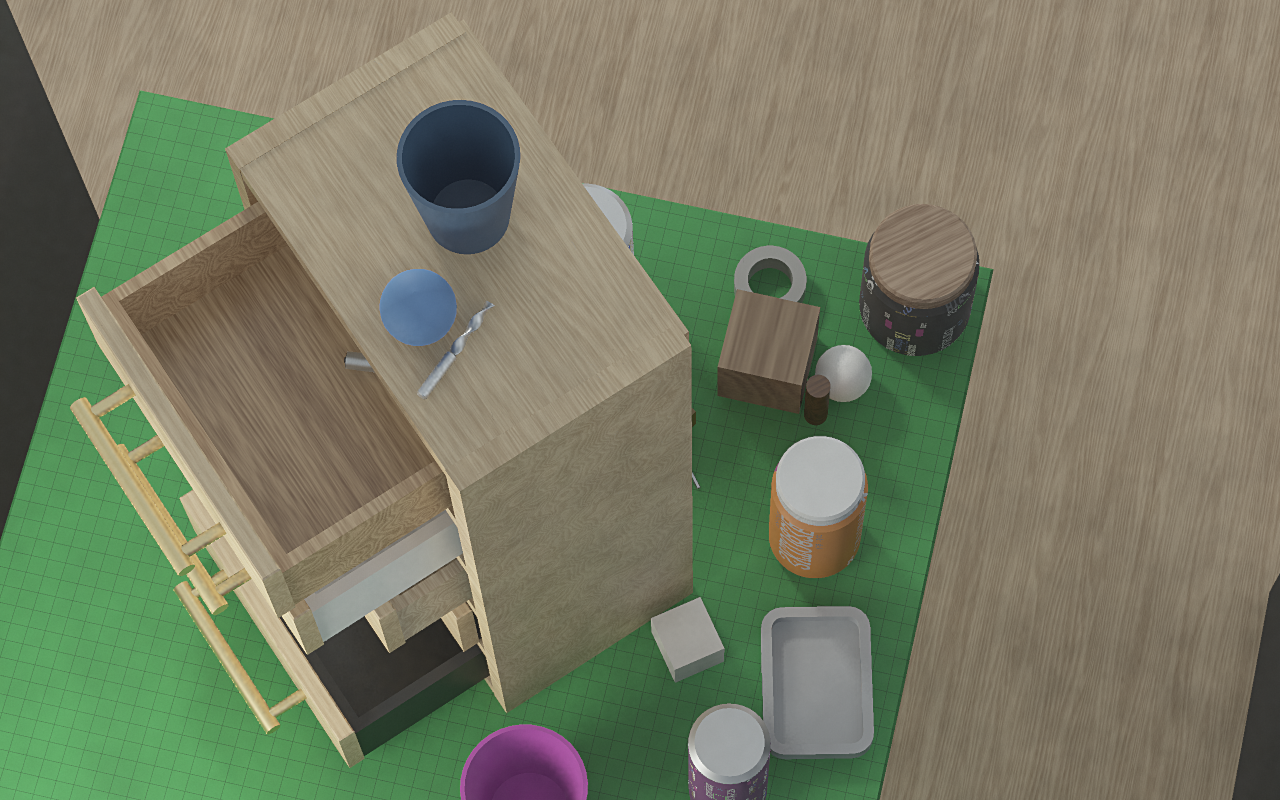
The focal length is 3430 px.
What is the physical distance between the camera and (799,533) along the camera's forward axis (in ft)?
7.500

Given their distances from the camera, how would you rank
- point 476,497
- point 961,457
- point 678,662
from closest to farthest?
point 476,497
point 678,662
point 961,457

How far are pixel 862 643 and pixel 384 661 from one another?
0.327m

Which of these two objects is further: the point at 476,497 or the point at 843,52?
the point at 843,52

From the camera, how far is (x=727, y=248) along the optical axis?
8.083ft

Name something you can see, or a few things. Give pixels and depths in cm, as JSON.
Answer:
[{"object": "cylinder", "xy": [817, 400], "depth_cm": 236.8}, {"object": "tray", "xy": [817, 682], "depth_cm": 235.2}]

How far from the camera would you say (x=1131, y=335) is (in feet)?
10.184

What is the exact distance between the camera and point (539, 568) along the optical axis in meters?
2.107

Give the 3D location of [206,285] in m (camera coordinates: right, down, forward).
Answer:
(-0.255, -0.067, 2.020)

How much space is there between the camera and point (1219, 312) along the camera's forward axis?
3.110 metres

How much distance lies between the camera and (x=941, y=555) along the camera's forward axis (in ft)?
9.965

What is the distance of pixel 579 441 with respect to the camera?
1943mm

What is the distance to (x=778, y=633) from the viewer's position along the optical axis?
93.06 inches

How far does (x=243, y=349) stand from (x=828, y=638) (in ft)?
1.756

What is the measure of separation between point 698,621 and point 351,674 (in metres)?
0.240

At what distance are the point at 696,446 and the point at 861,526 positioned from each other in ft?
0.488

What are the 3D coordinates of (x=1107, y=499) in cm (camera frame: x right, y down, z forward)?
(41.6, 8.8, 305.2)

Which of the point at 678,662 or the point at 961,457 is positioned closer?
the point at 678,662
